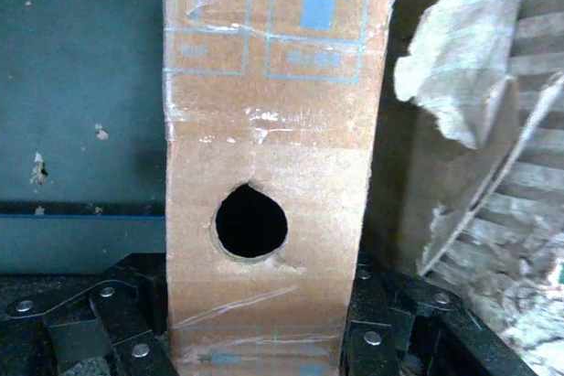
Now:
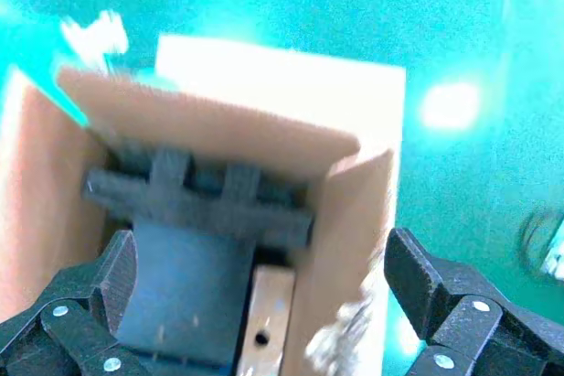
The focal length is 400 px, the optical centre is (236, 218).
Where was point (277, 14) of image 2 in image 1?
out of view
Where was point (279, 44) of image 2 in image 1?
out of view
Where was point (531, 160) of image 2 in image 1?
out of view
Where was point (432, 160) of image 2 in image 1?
out of view
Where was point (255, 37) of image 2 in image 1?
out of view
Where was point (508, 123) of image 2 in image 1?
out of view
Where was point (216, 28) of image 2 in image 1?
out of view
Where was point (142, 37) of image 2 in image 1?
out of view
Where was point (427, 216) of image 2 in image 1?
out of view
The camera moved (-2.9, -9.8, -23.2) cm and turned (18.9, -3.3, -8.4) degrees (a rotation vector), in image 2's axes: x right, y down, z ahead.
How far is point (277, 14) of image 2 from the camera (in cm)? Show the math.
In image 1: out of view, so can't triangulate
Depth ≈ 46.9 cm
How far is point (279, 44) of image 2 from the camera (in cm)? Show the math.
In image 1: out of view, so can't triangulate
Depth ≈ 47.1 cm
